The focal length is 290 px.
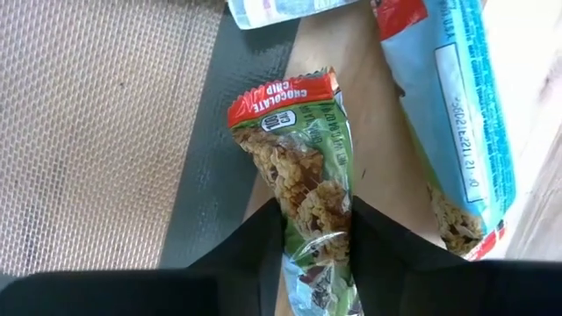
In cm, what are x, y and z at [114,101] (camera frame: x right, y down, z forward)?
(-5.9, -2.0, 9.7)

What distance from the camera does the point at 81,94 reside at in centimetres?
9.7

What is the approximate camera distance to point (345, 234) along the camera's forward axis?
86 mm

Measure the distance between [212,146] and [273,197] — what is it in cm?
2.8

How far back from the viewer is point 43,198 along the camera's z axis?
4.03 inches

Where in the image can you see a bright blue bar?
(457, 132)

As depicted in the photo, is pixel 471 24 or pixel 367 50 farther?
pixel 367 50

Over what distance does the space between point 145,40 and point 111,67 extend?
0.049ft

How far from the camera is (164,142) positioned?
0.100m

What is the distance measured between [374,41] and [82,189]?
115mm

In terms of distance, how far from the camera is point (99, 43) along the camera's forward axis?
0.311 feet

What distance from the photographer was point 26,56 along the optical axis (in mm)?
95

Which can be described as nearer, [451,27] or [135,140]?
[451,27]

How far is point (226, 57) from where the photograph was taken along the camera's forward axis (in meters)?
0.096

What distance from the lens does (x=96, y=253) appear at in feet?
0.346

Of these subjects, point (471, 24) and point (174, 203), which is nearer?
point (471, 24)

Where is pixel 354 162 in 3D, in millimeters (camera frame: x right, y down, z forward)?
(25, 1, 102)

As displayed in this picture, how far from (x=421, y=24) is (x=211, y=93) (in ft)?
0.222
